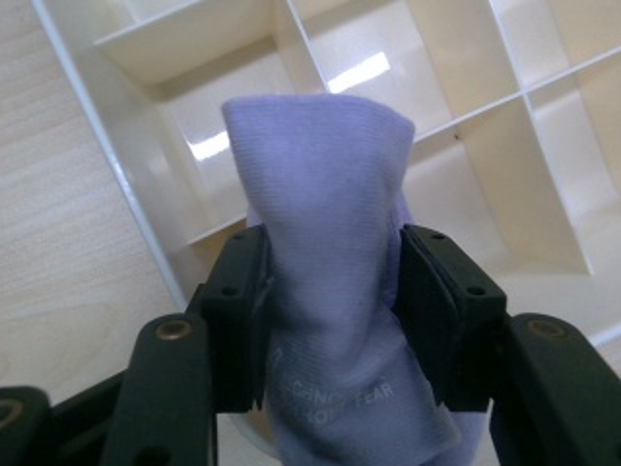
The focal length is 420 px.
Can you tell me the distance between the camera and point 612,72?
0.168 metres

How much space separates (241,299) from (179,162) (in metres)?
0.112

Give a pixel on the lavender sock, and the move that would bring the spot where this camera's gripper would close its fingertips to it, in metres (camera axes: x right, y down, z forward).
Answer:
[325, 282], offset (-0.002, 0.003, -0.026)

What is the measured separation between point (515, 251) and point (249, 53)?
137mm

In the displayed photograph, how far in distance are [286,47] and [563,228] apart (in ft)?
0.381

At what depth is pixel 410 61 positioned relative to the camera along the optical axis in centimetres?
17.6

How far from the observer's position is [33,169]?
165mm

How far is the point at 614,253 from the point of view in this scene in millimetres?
149

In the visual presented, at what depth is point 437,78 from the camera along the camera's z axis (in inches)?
7.02

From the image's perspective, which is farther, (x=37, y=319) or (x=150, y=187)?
(x=37, y=319)

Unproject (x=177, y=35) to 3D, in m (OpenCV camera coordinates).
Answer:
(-0.044, -0.065, 0.136)

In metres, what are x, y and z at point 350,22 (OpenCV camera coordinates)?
(0.016, -0.086, 0.172)

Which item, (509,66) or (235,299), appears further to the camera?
(509,66)

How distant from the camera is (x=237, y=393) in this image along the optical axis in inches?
2.99

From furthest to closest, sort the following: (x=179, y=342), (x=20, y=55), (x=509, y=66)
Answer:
(x=20, y=55) → (x=509, y=66) → (x=179, y=342)

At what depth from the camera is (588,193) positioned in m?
0.190

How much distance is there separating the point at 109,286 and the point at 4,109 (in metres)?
0.081

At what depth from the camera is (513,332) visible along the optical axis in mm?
69
